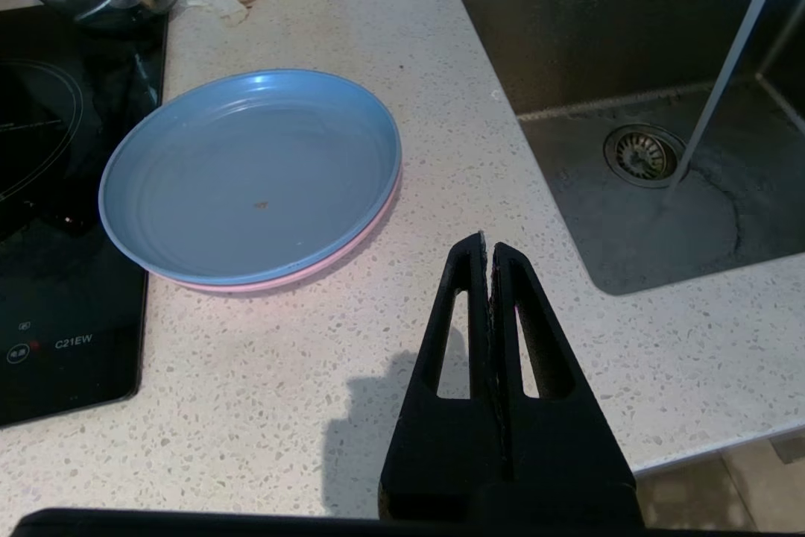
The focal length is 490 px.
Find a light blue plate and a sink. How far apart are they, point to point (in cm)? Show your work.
Light blue plate: at (249, 175), depth ≈ 33.7 cm
Sink: at (704, 224), depth ≈ 61.6 cm
Gap in the image plane ≈ 46.7 cm
Depth gap = 61.6 - 33.7 = 27.9 cm
Distance = √(gap in the image plane² + depth gap²) = √(46.7² + 27.9²) = 54.4 cm
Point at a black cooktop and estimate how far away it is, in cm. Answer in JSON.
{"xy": [26, 187], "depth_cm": 33.9}
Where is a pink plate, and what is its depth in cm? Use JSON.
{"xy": [316, 269], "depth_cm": 28.9}
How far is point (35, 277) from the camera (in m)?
0.315
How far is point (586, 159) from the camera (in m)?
0.671
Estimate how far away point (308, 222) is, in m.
0.314
